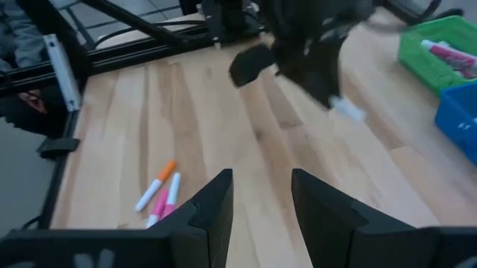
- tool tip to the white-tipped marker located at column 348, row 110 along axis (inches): 7.0
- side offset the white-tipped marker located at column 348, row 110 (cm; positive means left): -11.6
